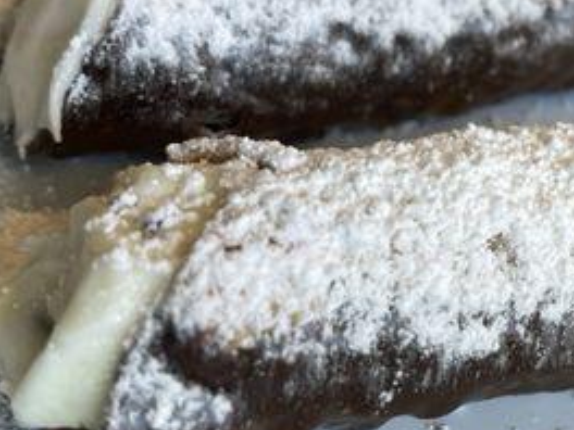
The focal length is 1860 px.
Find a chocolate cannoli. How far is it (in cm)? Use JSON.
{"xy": [431, 283], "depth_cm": 26.1}
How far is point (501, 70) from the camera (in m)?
0.33
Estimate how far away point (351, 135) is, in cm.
32.8
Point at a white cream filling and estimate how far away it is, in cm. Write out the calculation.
Position in the image: (88, 294)
Opposite edges: (5, 391), (194, 166)
Span in the image = √((194 - 5)² + (391 - 166)²) = 294 px
True span ≈ 4.0 cm
Depth = focal length × true span / span in the image = 1860 × 4.0 / 294 = 25.3 cm
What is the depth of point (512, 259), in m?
0.27
